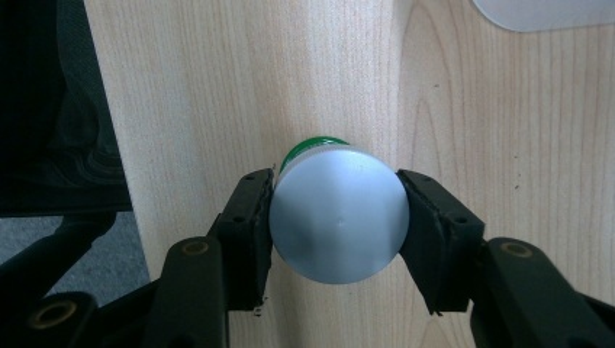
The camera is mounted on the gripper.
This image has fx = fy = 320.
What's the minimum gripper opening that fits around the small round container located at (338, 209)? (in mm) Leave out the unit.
36
